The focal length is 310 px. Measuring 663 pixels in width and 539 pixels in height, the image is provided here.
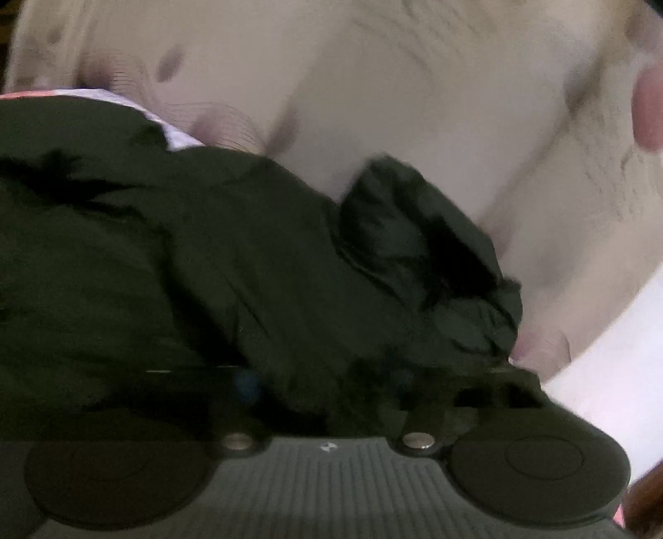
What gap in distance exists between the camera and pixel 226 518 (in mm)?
35

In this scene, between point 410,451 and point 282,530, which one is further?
point 410,451

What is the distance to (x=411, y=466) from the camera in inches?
1.90

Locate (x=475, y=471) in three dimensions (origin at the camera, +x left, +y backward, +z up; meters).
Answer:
(-0.026, -0.044, -0.035)

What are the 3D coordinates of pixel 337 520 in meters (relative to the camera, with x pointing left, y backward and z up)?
(-0.001, -0.037, -0.037)

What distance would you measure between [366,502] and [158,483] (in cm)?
3.6

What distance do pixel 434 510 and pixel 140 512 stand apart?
47mm

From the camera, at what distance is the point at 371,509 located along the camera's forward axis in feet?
0.127

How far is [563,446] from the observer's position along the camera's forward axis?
44mm

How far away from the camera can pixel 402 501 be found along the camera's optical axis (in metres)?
0.040

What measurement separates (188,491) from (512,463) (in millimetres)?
59

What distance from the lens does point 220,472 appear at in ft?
0.150

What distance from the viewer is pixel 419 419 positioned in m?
0.065

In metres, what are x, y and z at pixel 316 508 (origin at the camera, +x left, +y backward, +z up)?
(0.002, -0.039, -0.036)

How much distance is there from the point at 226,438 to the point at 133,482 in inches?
0.92

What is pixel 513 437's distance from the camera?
0.051 metres

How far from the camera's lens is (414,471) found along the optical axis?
47 millimetres
